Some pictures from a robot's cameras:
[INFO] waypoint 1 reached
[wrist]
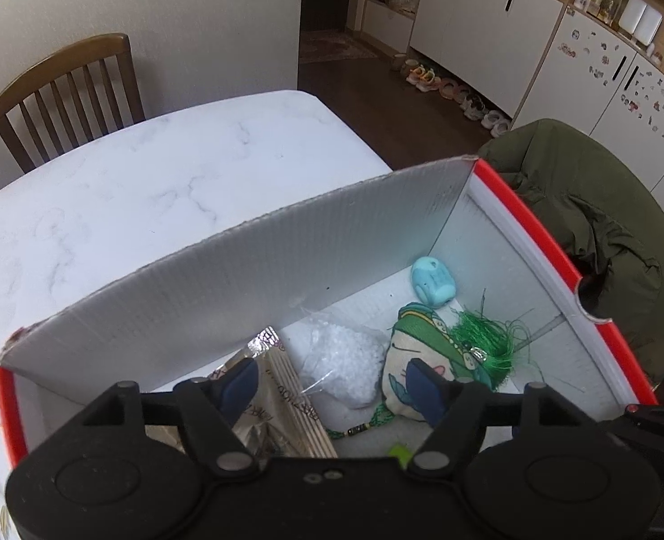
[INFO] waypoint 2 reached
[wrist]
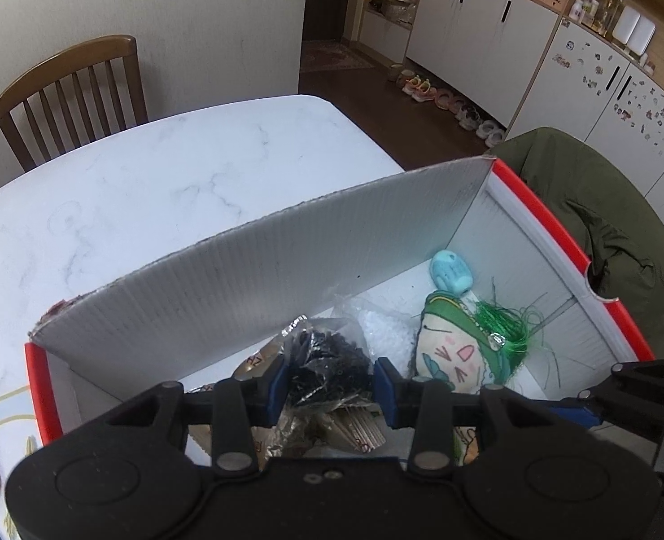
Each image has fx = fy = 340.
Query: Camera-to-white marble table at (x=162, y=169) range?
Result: about 30 centimetres
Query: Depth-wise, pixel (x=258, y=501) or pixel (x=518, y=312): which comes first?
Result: pixel (x=258, y=501)
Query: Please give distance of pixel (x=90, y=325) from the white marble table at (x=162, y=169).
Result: about 23 centimetres
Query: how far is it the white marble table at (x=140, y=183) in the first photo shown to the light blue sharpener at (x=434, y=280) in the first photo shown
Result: about 28 centimetres
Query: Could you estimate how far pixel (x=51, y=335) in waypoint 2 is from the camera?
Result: about 10 centimetres
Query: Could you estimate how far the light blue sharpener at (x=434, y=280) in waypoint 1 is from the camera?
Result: about 22 centimetres
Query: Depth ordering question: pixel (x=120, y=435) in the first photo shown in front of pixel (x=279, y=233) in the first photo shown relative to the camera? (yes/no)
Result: yes
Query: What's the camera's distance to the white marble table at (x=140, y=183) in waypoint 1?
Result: about 28 centimetres
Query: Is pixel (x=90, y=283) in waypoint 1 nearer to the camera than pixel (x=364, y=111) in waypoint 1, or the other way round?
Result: pixel (x=90, y=283) in waypoint 1
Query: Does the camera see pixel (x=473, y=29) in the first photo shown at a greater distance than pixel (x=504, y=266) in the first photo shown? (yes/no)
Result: yes
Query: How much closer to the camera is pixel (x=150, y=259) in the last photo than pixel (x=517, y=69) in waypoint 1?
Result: 108 centimetres
